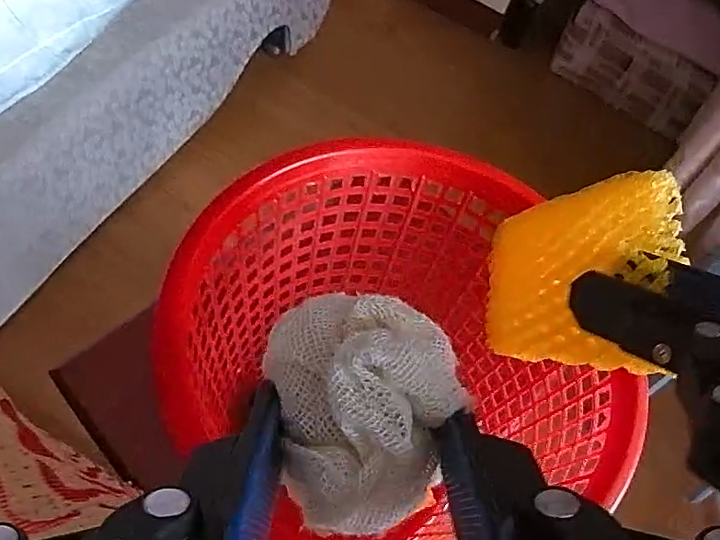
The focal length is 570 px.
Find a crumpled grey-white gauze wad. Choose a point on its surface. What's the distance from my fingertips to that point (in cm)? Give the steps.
Where the fingertips would meet: pixel (354, 407), depth ≈ 13.1 cm
Crumpled grey-white gauze wad: pixel (367, 373), depth ≈ 10.9 cm
Ahead = object depth - fingertip depth = 10.9 - 13.1 = -2.2 cm
Right of the fingertips ≈ 0.2 cm
Down from the fingertips ≈ -1.2 cm
Straight-line distance = √(ahead² + right² + down²) = √((-2.2)² + 0.2² + (-1.2)²) = 2.5 cm
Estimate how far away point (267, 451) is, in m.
0.098
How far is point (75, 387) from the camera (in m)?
0.347
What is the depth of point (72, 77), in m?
0.658
